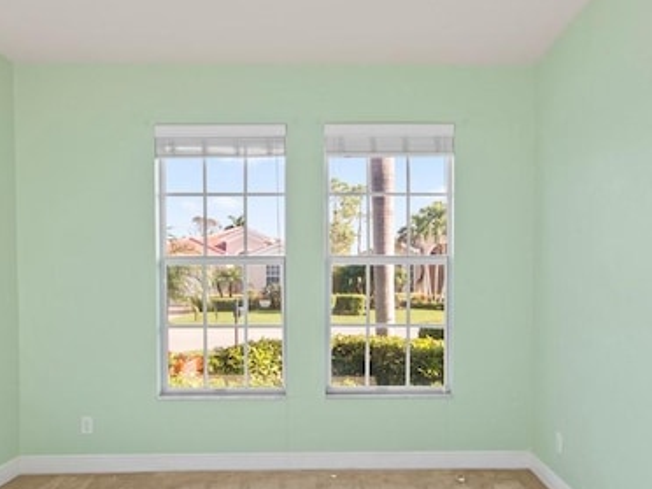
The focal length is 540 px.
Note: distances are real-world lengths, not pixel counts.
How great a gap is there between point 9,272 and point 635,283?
369cm

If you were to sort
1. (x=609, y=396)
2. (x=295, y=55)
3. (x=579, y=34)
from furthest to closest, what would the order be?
1. (x=295, y=55)
2. (x=579, y=34)
3. (x=609, y=396)

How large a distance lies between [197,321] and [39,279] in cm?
107

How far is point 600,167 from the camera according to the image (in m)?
2.70

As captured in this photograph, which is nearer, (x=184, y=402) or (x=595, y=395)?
(x=595, y=395)

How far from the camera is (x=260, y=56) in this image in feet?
12.0

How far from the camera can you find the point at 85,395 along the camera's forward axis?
3.69 m

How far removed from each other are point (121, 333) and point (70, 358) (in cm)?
38

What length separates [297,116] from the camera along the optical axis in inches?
148

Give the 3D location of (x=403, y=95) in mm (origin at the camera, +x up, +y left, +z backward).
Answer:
(999, -538, -3736)

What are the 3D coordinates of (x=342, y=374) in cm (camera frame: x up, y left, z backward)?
(-92, -12, -374)

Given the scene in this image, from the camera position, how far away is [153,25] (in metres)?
3.24

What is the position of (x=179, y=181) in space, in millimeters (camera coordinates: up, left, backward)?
(421, 995, -3832)

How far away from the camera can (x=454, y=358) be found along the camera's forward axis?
3638 millimetres

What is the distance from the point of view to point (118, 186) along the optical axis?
376 cm

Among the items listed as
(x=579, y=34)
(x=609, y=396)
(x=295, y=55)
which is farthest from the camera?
(x=295, y=55)

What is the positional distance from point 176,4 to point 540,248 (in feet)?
8.52

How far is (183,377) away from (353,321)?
125cm

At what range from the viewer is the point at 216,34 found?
3341 millimetres

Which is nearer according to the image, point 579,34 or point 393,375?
point 579,34

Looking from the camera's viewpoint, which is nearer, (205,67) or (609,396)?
(609,396)

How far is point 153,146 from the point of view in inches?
149

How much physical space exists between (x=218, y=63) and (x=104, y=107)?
2.68ft
